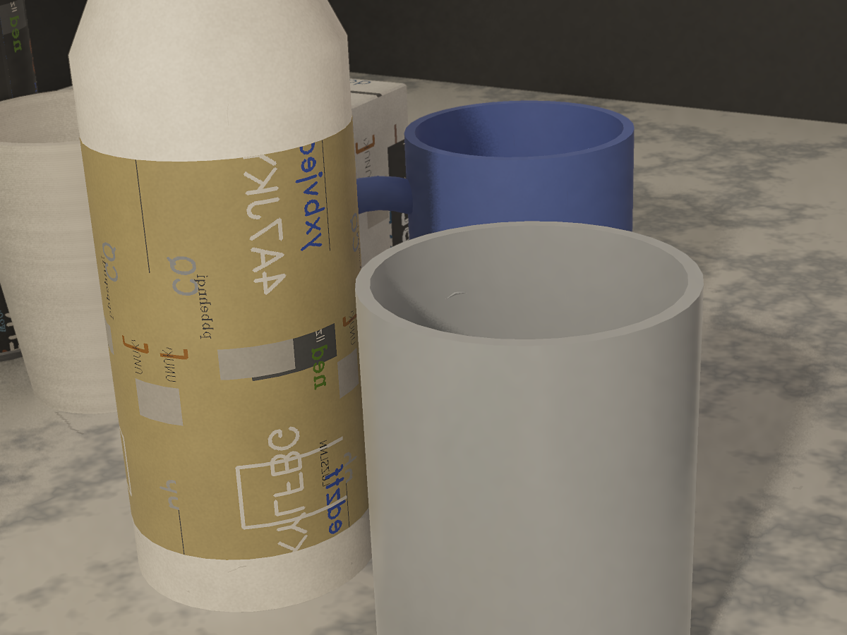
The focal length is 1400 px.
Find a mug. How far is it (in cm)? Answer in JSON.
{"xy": [531, 430], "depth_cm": 25.9}
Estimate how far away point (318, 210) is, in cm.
31.7
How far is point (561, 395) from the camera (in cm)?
25.7
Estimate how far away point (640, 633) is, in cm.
28.4
